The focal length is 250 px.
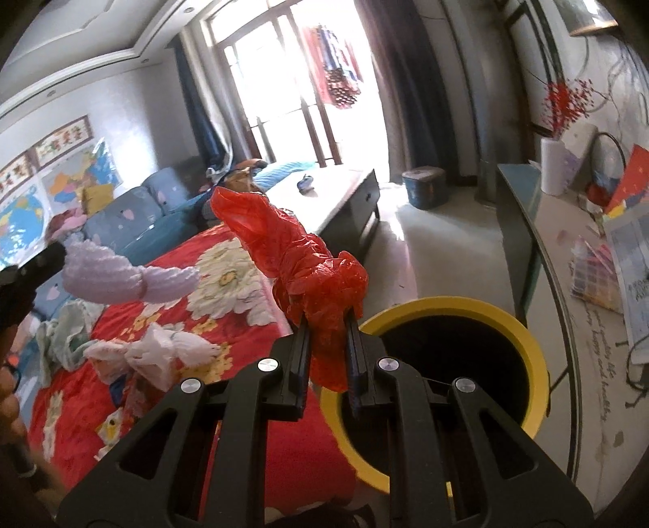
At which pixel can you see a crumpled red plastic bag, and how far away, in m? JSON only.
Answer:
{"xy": [292, 252], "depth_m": 0.128}

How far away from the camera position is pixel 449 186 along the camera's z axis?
180.4cm

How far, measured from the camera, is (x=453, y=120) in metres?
1.499

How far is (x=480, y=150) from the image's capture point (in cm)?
135.2

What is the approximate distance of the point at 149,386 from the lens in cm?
23.4

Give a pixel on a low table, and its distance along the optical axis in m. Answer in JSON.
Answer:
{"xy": [337, 191], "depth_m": 1.191}

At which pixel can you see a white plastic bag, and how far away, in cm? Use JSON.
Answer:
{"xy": [162, 349], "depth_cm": 23.7}

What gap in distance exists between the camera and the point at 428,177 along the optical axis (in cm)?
156.3

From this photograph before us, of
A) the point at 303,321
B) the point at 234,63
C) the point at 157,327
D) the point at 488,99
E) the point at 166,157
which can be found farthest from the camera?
the point at 166,157

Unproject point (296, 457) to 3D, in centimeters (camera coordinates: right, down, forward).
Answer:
(-2.2, 15.8, 15.2)

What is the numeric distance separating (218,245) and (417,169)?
161.9 centimetres

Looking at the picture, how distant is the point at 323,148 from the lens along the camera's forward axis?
245.3cm

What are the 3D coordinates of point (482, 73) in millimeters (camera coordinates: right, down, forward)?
(953, -1121, 965)

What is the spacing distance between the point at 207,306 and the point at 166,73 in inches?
156.03

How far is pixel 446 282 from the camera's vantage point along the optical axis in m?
1.055

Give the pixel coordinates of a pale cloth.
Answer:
(61, 337)

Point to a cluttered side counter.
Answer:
(568, 264)

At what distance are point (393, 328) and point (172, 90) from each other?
13.023ft

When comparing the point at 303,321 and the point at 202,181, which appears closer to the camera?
the point at 303,321

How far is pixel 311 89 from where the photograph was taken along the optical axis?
6.976ft

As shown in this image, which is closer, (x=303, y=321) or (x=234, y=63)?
(x=303, y=321)

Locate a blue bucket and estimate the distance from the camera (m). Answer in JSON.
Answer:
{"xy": [424, 187], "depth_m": 1.595}

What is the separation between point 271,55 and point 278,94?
484 mm
